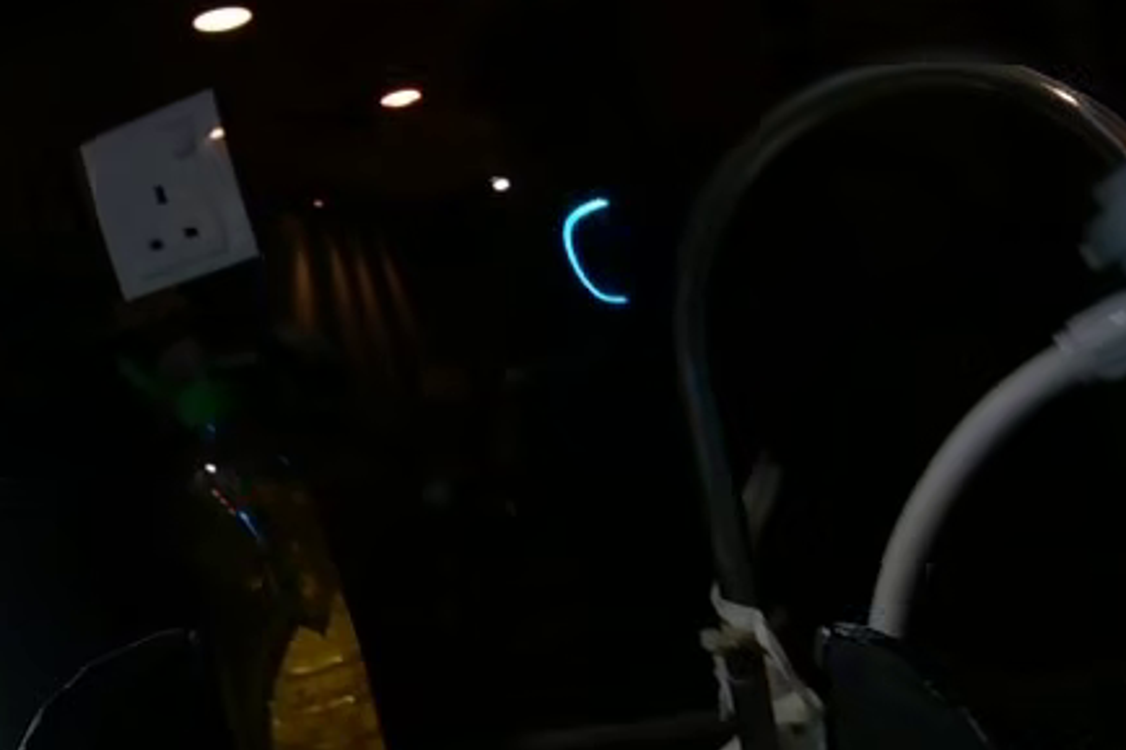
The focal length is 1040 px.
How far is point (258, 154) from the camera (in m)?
0.495
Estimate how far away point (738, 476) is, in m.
0.406
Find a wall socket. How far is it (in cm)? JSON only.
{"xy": [172, 211], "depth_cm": 51.4}
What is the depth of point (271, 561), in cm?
46.1
